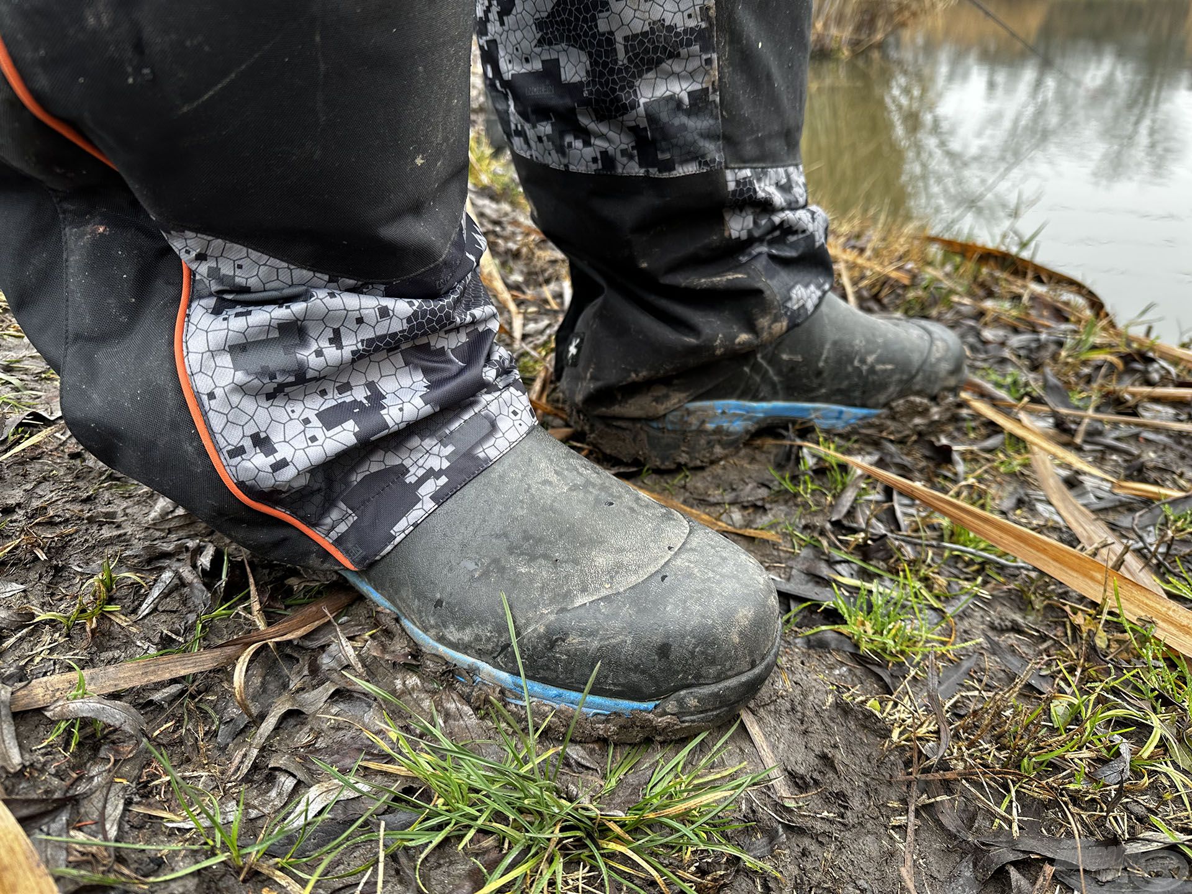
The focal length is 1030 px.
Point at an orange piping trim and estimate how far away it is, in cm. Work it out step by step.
Pixel: (212, 445)
Edges: (184, 261), (351, 568)
Size in the image = sqrt((351 - 184)^2 + (568 - 261)^2) = 349 px
True size ≈ 13.8 cm
Distance = focal length * true size / size in the image = 1030 * 13.8 / 349 = 40.7 cm
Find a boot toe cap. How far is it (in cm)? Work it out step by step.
Pixel: (672, 629)
Edges: (524, 649), (777, 606)
Size in the image = sqrt((777 - 524)^2 + (649 - 606)^2) = 257 px
True size ≈ 10.9 cm
Distance = focal length * true size / size in the image = 1030 * 10.9 / 257 = 43.7 cm
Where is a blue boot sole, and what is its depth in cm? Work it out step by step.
Pixel: (597, 707)
Edges: (343, 575), (733, 714)
Size in the image = sqrt((733 - 343)^2 + (714 - 575)^2) = 414 px
True size ≈ 17.9 cm
Distance = focal length * true size / size in the image = 1030 * 17.9 / 414 = 44.5 cm
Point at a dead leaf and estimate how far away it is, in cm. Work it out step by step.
Pixel: (177, 662)
Edges: (12, 707), (357, 597)
Size in the image = sqrt((357 - 12)^2 + (707 - 597)^2) = 362 px
True size ≈ 15.7 cm
Distance = focal length * true size / size in the image = 1030 * 15.7 / 362 = 44.7 cm
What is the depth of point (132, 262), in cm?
40.5
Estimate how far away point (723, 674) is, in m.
0.443
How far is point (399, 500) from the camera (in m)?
0.449
